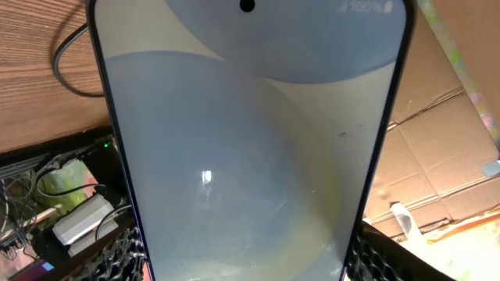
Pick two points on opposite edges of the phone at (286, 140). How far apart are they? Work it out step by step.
Actual size ≈ 7.5 cm
Endpoints: (118, 140), (383, 140)
Size in the image = 383 − 118 = 265 px
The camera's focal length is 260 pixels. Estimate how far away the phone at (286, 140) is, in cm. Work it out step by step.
Distance from the camera = focal length × actual size / size in the image = 260 × 7.5 / 265 = 7.4 cm
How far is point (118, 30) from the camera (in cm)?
6.0
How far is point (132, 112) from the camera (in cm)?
6.8
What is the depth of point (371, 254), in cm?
7.8
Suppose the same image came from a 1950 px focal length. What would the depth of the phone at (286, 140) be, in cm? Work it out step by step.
Distance from the camera = focal length × actual size / size in the image = 1950 × 7.5 / 265 = 55.2 cm
